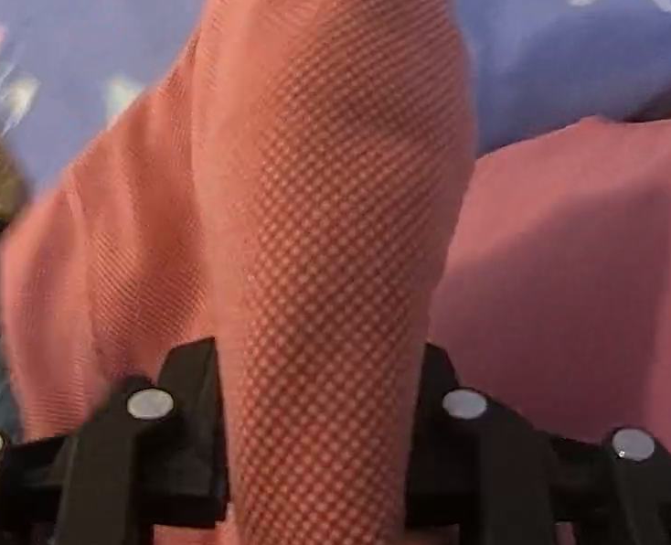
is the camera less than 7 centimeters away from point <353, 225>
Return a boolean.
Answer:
False
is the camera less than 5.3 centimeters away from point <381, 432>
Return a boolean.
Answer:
False
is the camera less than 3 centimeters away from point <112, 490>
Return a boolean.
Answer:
False
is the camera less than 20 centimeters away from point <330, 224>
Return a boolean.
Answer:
True
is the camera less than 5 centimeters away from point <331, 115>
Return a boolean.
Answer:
False
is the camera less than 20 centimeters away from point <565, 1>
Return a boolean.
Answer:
False
